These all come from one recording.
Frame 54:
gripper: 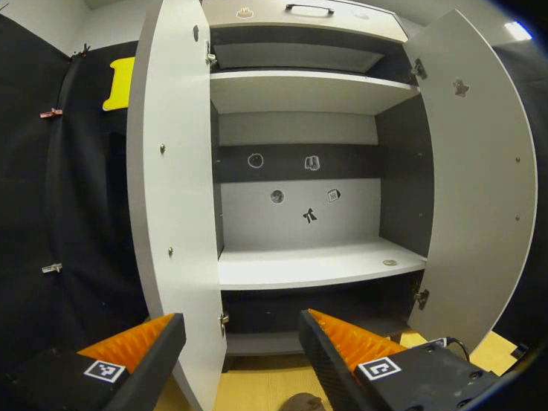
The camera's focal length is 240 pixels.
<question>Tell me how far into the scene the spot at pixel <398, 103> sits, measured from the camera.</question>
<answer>Depth: 0.53 m.</answer>
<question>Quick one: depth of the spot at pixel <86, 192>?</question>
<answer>0.73 m or so.</answer>
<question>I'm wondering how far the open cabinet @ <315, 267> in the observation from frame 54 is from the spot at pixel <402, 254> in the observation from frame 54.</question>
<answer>Roughly 0.24 m in a straight line.</answer>
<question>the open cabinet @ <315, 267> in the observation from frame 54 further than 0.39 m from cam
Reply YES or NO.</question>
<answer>YES</answer>
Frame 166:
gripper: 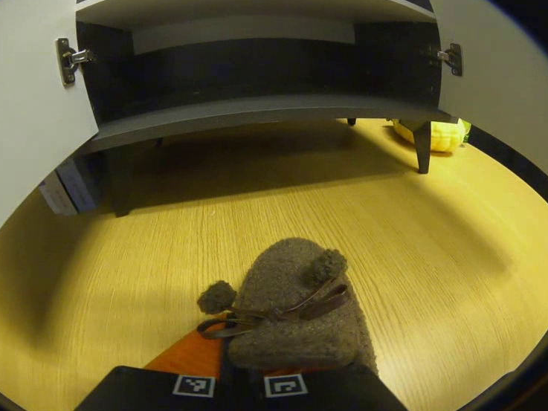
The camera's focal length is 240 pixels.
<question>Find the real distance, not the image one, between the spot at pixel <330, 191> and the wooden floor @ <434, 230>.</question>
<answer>I'd say 0.15 m.</answer>
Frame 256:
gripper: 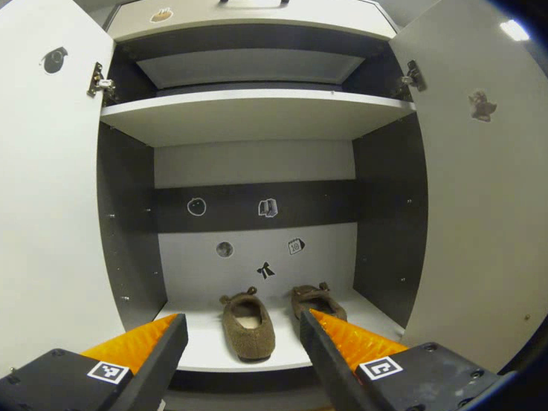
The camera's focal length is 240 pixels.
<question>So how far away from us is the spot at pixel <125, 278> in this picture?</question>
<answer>The depth is 0.33 m.</answer>
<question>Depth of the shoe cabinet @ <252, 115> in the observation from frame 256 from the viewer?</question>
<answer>The depth is 0.36 m.</answer>
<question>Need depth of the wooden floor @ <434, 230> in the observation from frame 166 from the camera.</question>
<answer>It's 0.24 m away.</answer>
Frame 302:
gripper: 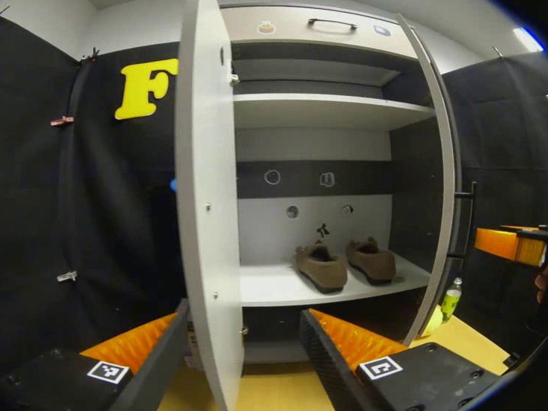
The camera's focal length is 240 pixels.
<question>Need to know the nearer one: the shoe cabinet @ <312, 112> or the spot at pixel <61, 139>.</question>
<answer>The shoe cabinet @ <312, 112> is closest.</answer>
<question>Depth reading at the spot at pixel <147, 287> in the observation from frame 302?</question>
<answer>Approximately 0.86 m.</answer>
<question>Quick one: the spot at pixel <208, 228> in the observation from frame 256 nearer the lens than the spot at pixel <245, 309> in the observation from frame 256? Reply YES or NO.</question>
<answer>NO</answer>
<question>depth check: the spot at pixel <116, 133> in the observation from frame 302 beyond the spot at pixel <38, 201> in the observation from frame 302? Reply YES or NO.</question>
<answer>YES</answer>
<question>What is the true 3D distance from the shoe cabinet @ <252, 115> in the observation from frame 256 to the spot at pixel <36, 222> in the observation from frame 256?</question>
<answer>Looks like 0.34 m.</answer>
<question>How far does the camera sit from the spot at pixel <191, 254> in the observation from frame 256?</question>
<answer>Around 0.54 m.</answer>
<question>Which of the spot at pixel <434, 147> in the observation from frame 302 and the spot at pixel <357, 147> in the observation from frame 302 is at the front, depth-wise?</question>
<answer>Looks like the spot at pixel <434, 147> in the observation from frame 302.</answer>
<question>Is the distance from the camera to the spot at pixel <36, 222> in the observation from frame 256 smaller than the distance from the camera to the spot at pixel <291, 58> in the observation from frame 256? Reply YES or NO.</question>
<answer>YES</answer>
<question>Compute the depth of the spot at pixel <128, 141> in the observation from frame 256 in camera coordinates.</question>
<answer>Its depth is about 0.37 m.</answer>
